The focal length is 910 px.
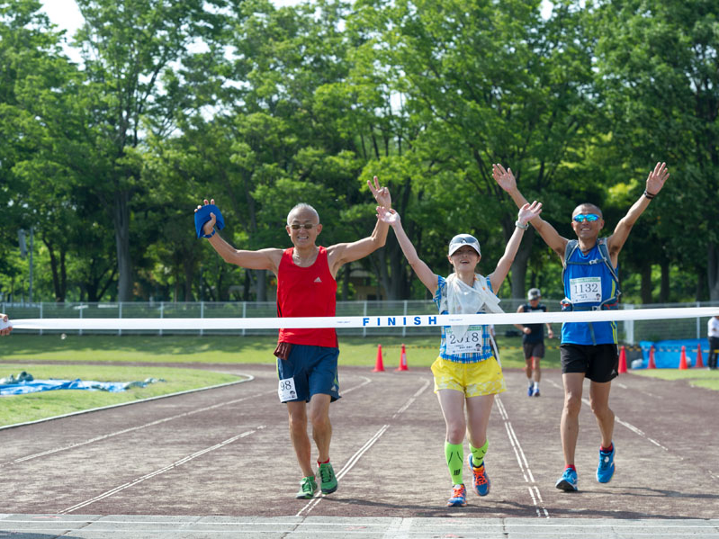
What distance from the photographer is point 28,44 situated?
57430 mm

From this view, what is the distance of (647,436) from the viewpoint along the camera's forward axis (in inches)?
449

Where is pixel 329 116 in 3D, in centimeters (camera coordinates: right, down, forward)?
(-164, -844, 5040)

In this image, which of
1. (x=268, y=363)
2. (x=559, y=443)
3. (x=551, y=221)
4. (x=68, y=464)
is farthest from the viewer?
(x=551, y=221)

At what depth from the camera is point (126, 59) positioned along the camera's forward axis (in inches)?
2118

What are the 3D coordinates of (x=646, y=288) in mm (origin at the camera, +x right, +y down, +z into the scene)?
(16444, 1082, 52450)

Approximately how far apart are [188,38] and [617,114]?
27.3 meters

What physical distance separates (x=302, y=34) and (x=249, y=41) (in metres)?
3.18

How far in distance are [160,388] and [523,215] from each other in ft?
45.3

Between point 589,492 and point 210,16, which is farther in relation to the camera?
point 210,16

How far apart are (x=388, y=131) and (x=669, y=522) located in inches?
1678

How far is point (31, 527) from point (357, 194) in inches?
1850

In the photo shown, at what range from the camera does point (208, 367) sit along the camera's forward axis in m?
32.7

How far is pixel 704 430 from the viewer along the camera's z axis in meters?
12.2

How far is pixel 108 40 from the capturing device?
177ft

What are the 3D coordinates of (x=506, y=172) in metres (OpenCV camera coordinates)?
(1.20, -0.80, 7.50)

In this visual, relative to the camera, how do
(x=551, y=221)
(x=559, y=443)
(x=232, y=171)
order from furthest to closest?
(x=232, y=171), (x=551, y=221), (x=559, y=443)

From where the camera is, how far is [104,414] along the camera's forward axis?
14.3 metres

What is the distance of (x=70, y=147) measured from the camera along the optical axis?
5208 centimetres

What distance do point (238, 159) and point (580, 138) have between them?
60.3 feet

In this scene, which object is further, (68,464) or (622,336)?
(622,336)

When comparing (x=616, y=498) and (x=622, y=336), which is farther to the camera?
(x=622, y=336)

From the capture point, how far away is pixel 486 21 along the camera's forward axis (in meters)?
41.2
